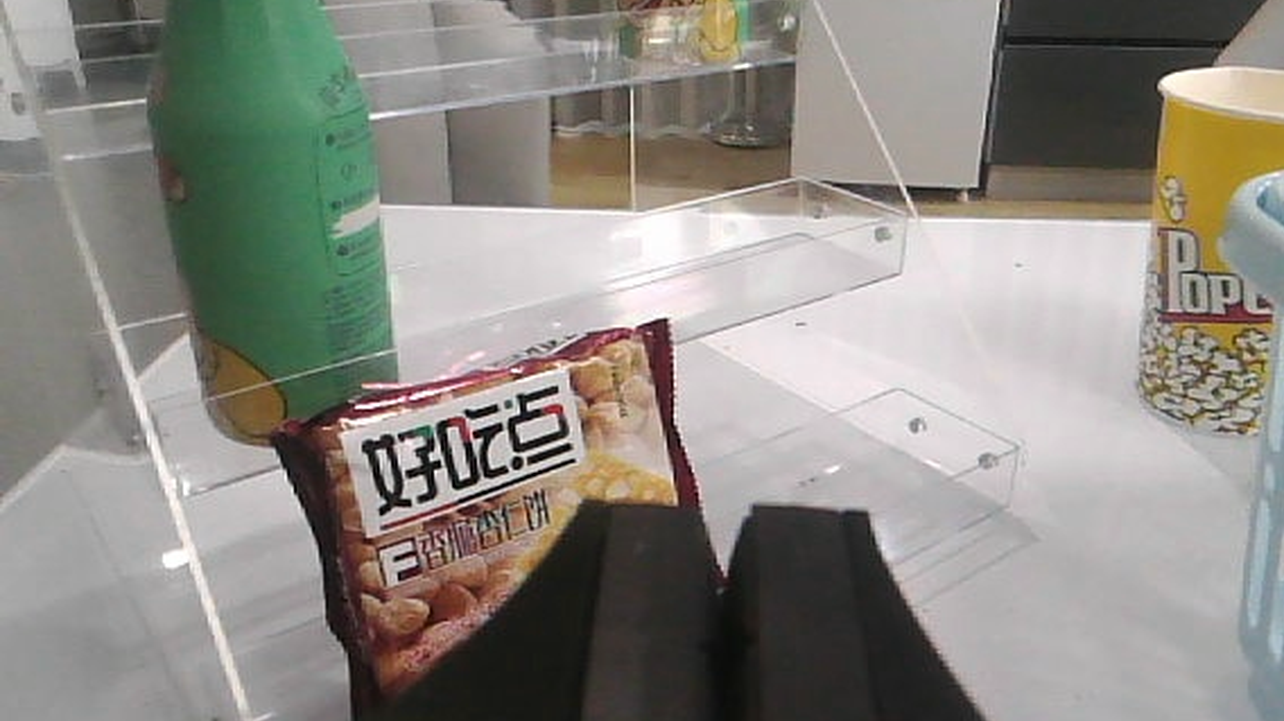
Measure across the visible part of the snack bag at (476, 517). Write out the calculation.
Real size ≈ 13.4 cm
Edges: (322, 564), (684, 456)
Apparent size = √((684 − 322)² + (564 − 456)²) = 378 px
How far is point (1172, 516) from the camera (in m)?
0.530
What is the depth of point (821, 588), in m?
0.097
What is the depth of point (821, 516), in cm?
11.1
